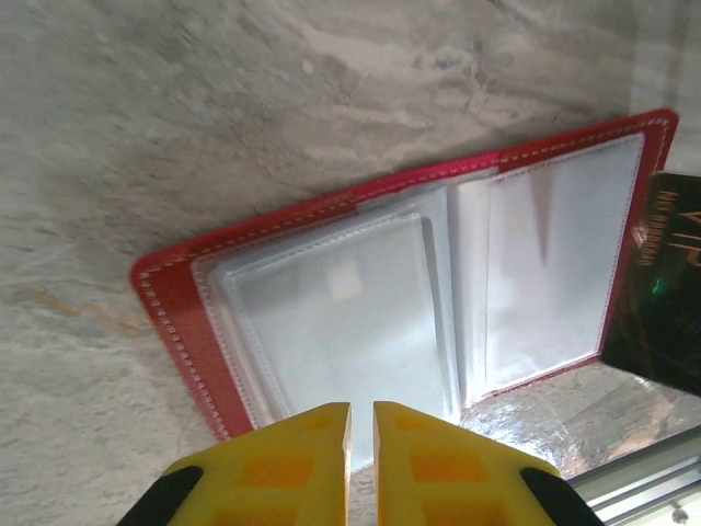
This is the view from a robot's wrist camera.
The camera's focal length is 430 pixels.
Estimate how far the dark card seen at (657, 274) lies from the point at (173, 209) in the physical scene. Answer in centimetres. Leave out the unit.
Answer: 15.5
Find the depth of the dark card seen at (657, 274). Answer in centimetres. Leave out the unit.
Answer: 14.7
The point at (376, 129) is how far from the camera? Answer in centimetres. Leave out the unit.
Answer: 10.9
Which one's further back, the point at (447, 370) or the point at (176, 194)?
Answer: point at (447, 370)
